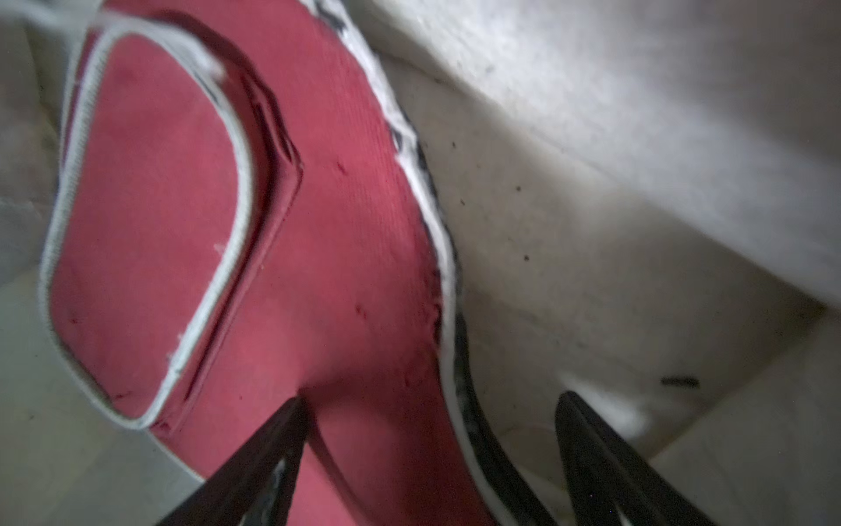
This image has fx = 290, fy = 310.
Looking through the gripper camera, what's the vertical distance between the gripper's aim line and the maroon paddle cover at (318, 228), in cm? Answer in JSON. Count down as positive. -> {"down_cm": -5.2}
Is the maroon paddle cover at (318, 228) left or right of the gripper, and by how much, in cm? Answer in JSON. Positive means right. -> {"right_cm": -3.3}
How far must the jaws travel forward to reach the level of the maroon paddle cover at (318, 228), in cm? Answer in JSON. -> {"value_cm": 2.4}
